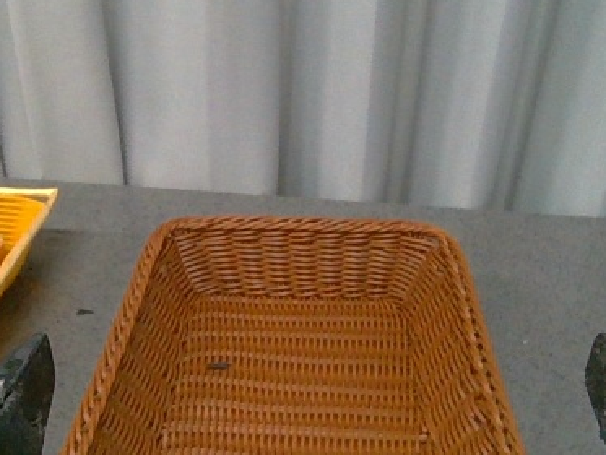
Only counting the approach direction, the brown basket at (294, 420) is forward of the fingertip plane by 8.7in.
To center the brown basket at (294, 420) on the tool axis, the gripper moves 0.7in right and 10.5in down.
